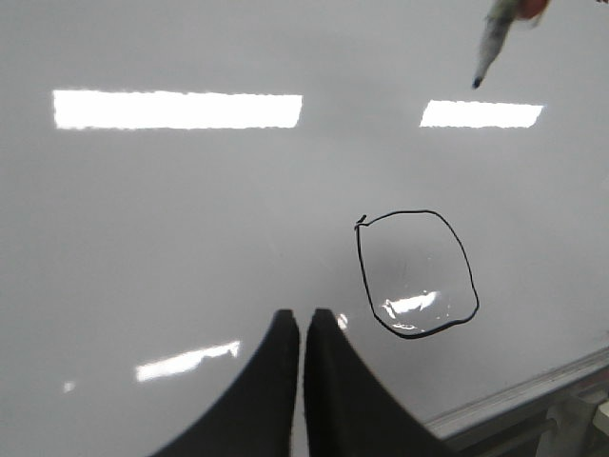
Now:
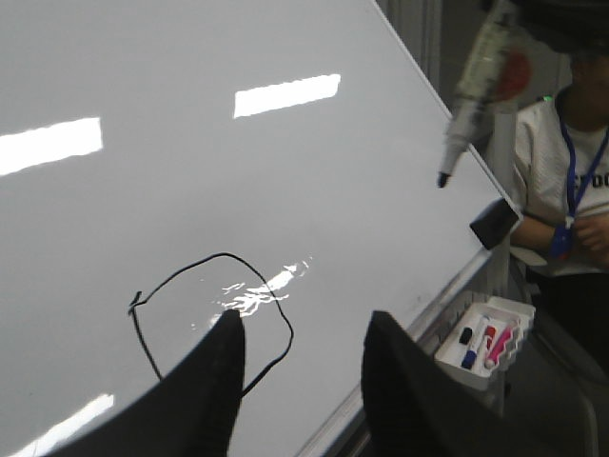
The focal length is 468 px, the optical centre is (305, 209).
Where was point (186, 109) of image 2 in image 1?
[434, 81]
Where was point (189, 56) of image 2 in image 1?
[447, 37]
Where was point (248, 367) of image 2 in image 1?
[434, 315]
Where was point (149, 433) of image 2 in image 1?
on the gripper
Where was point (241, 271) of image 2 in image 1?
[445, 233]
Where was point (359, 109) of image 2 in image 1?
[592, 128]
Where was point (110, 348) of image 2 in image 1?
[336, 249]
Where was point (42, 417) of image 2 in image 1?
[282, 276]
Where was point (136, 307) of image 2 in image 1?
[360, 226]
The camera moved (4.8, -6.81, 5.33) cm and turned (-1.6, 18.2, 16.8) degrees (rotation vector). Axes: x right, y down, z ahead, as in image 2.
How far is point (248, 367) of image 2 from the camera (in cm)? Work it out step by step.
Same point in image 1: (434, 315)
Lens distortion: small
Without the rotation = (434, 315) rotated by (1.6, -18.2, -16.8) degrees = (306, 279)
Disparity in y = 279 - 367 = -88 px
Pixels from centre = 279 - 209 = 70 px
Depth = (focal length · move down - pixels from centre · move ahead) / disparity = (468 · (-6.81) - 70 · 5.33) / (-88) = (-3187.08 - 373.1) / (-88) = -3560.18 / (-88) = 40.5 cm
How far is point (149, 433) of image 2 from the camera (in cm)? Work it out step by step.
Same point in image 1: it moves with the camera, so can't triangulate
Depth ≈ 6.5 cm
